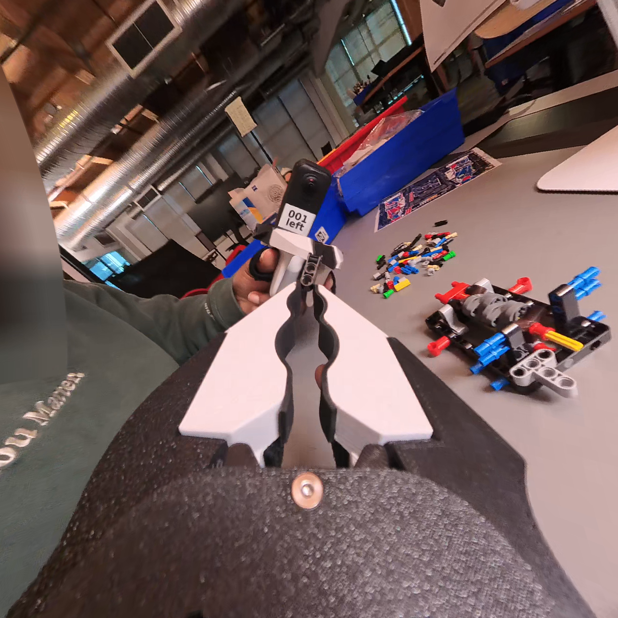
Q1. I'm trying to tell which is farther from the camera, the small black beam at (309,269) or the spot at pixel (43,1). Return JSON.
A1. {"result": "spot at pixel (43,1)"}

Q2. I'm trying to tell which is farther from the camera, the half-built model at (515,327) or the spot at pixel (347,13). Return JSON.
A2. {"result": "spot at pixel (347,13)"}

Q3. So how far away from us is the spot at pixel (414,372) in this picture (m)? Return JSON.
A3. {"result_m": 0.080}

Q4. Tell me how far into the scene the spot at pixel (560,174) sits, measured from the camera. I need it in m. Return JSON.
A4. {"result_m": 0.267}

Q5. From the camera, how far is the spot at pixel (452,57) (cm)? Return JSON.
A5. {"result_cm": 352.3}

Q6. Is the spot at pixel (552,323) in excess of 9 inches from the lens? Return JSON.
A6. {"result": false}

